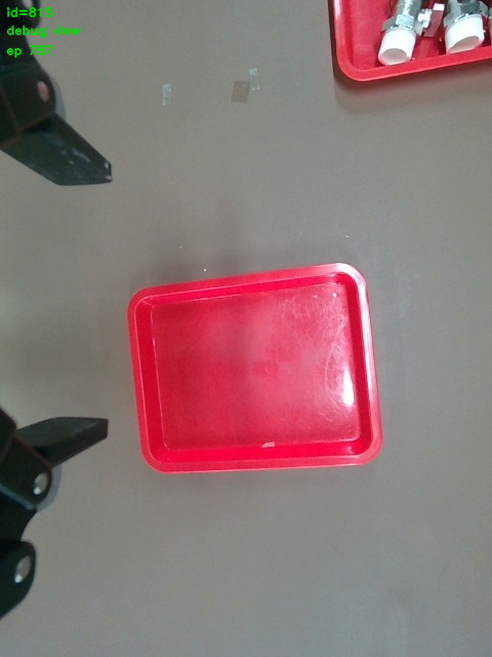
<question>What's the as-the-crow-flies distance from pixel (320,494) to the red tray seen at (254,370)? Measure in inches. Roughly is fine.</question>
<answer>8 in</answer>
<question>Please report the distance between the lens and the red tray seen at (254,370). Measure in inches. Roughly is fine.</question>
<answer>22 in</answer>
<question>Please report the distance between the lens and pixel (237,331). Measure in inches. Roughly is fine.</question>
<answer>23 in</answer>
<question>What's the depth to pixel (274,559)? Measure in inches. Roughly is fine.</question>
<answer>22 in</answer>
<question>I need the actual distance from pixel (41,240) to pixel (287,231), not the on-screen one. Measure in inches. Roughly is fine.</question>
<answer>15 in</answer>
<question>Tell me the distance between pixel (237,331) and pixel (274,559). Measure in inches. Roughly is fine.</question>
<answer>13 in</answer>
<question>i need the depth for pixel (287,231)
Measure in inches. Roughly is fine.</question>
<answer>22 in</answer>
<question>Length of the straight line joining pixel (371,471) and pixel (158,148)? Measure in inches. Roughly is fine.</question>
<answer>22 in</answer>
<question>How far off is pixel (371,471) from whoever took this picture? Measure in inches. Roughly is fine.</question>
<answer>21 in</answer>
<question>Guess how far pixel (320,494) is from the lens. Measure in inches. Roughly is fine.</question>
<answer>22 in</answer>
